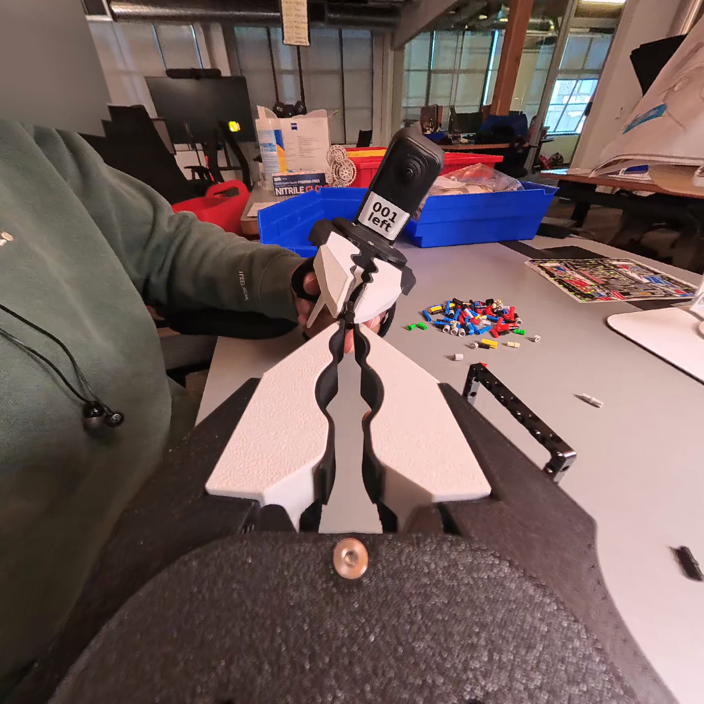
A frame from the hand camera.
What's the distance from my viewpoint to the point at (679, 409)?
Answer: The z-distance from the camera to the point at (679, 409) is 25.6 centimeters.
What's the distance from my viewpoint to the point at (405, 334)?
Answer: The z-distance from the camera to the point at (405, 334) is 36.4 centimeters.
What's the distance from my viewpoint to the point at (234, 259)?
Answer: The z-distance from the camera to the point at (234, 259) is 36.3 centimeters.
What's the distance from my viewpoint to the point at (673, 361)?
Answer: The z-distance from the camera to the point at (673, 361) is 30.3 centimeters.
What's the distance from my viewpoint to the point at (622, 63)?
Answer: The z-distance from the camera to the point at (622, 63) is 352.0 centimeters.
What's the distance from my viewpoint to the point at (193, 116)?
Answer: The z-distance from the camera to the point at (193, 116) is 488.9 centimeters.
